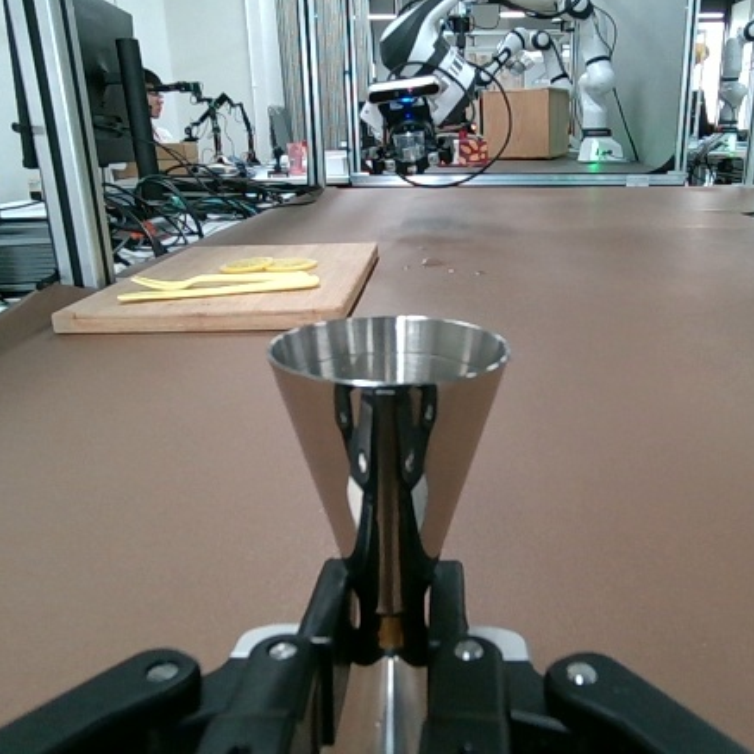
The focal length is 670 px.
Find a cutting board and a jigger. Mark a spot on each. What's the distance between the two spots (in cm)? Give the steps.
Cutting board: at (345, 263), depth ≈ 72.7 cm
Jigger: at (387, 395), depth ≈ 11.4 cm
Offset in the image plane ≈ 13.3 cm
Depth offset = 72.7 - 11.4 = 61.3 cm
Total distance = √(offset in the image plane² + depth offset²) = √(13.3² + 61.3²) = 62.7 cm
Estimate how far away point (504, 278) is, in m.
0.733
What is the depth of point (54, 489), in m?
0.310
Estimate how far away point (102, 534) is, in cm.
27.5
